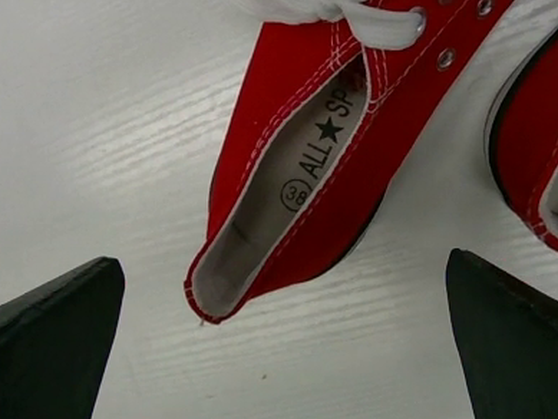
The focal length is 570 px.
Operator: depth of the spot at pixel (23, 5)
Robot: 258 millimetres
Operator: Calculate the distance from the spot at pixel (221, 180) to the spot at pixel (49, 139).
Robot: 112 millimetres
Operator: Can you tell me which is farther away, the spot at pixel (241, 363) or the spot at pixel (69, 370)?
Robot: the spot at pixel (241, 363)
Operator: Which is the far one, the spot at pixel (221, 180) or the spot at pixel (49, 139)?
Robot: the spot at pixel (49, 139)
